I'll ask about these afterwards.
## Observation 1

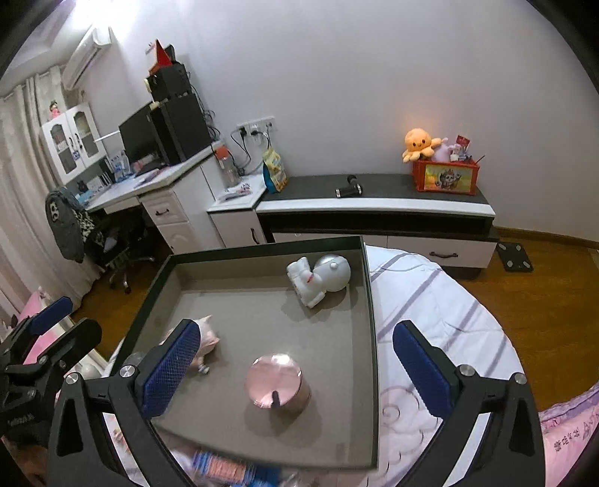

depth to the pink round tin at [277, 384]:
156 millimeters
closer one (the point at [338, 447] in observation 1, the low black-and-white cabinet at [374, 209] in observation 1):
The point at [338, 447] in observation 1
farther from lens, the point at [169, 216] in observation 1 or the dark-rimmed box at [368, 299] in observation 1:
The point at [169, 216] in observation 1
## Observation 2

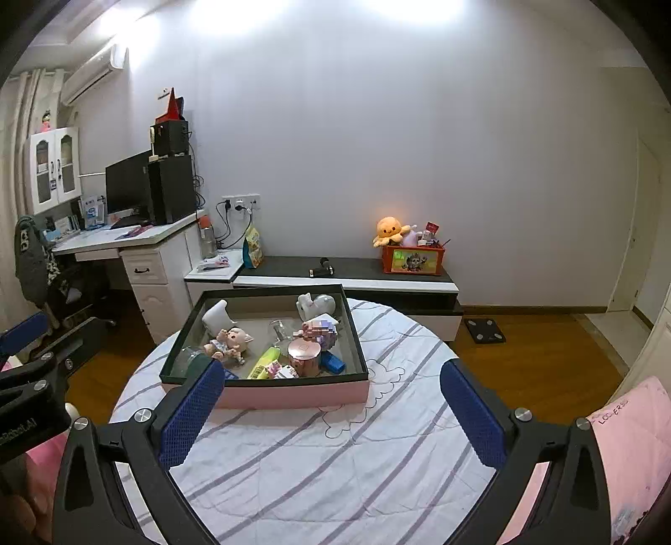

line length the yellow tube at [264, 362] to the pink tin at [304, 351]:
72 millimeters
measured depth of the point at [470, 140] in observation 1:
837 millimeters
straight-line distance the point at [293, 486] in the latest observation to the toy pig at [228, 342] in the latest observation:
238 millimeters
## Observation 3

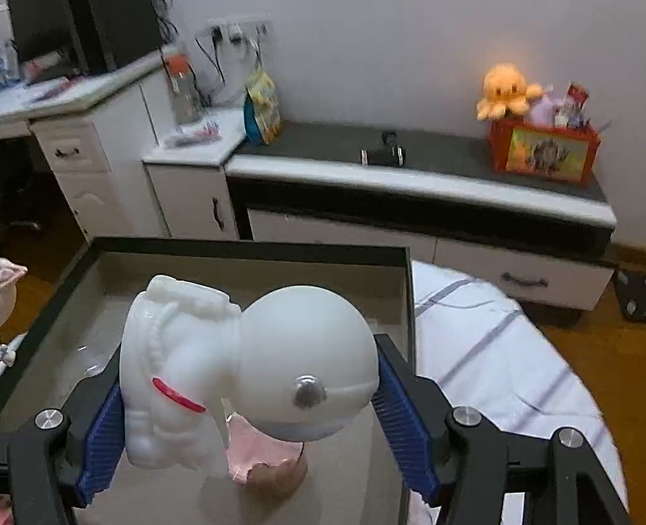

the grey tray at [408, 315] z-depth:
249 millimeters
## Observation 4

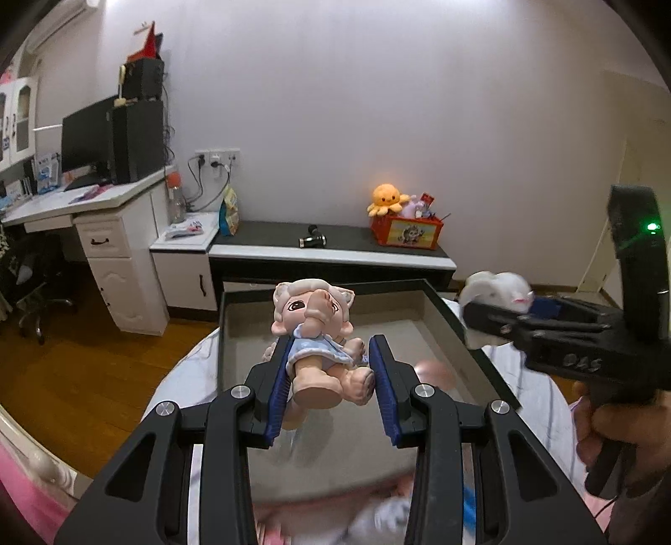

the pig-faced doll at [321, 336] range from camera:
112 millimeters
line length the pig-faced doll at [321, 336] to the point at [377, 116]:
1292 millimeters
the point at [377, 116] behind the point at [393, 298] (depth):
732 millimeters
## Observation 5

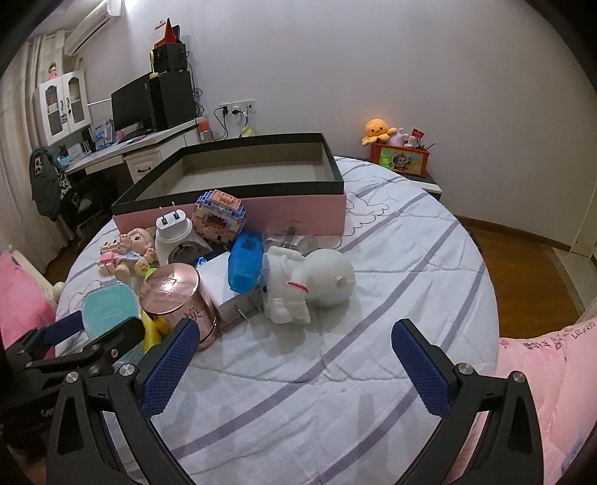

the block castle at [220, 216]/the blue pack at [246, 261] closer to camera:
The blue pack
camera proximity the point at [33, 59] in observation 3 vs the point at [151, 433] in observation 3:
The point at [151, 433] in observation 3
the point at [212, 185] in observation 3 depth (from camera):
1154 millimeters
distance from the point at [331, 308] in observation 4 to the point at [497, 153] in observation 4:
1668 millimeters
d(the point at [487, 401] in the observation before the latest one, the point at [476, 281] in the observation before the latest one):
175 millimeters
